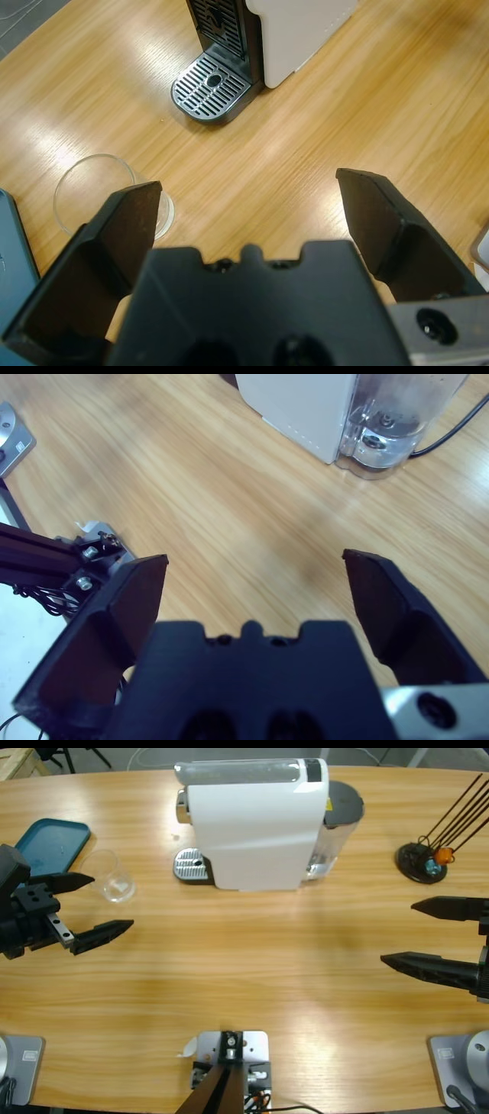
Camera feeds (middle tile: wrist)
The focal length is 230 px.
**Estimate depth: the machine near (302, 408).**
9.8 in

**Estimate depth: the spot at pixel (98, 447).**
14.8 in

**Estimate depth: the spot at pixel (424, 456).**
10.8 in

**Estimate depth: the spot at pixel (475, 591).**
9.3 in

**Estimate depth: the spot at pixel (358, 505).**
11.0 in

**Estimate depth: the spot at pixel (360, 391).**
7.6 in

